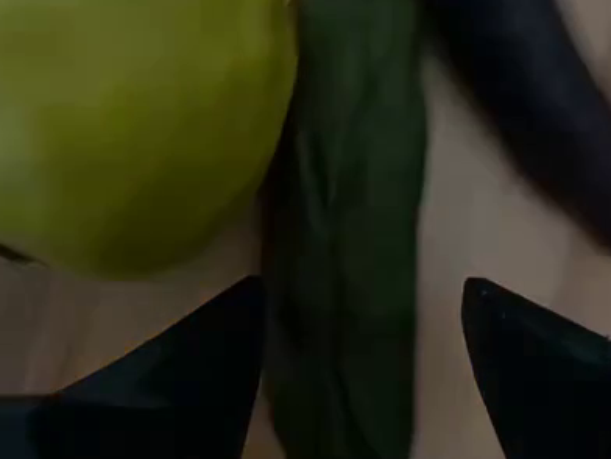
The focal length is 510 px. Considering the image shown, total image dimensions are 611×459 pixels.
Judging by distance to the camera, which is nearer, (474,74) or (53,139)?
(53,139)

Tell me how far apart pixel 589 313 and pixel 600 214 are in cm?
2.7

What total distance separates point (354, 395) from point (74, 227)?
65 millimetres

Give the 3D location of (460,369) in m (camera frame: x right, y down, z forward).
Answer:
(0.041, 0.036, 0.131)

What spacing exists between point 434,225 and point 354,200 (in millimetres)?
37

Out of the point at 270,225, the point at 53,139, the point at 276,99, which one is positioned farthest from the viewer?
the point at 270,225

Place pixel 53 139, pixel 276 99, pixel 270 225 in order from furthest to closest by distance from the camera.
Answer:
pixel 270 225
pixel 276 99
pixel 53 139

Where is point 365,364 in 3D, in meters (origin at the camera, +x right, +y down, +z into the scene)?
(0.013, 0.028, 0.106)

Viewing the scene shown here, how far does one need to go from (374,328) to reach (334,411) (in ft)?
0.064

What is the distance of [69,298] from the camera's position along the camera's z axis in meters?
0.120

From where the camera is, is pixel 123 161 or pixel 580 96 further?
pixel 580 96

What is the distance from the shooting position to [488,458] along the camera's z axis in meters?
0.131

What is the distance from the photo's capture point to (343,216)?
10.3 cm

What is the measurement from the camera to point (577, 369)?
0.218 ft

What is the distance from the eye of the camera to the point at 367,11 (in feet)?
0.339

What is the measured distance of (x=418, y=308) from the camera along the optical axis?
0.130m

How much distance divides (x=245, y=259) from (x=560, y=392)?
0.076 metres

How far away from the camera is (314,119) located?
0.336 feet

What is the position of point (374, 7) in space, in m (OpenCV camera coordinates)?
(0.015, -0.047, 0.104)

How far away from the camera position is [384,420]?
108 mm

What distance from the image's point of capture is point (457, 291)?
0.430 feet

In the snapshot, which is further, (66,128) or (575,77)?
(575,77)
